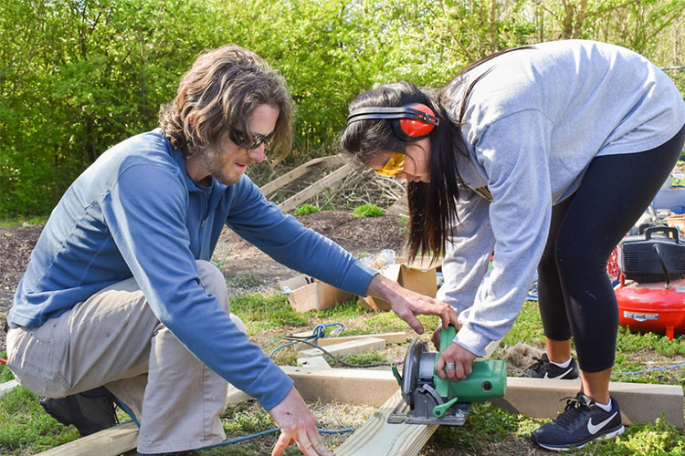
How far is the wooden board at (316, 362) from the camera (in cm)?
344.3
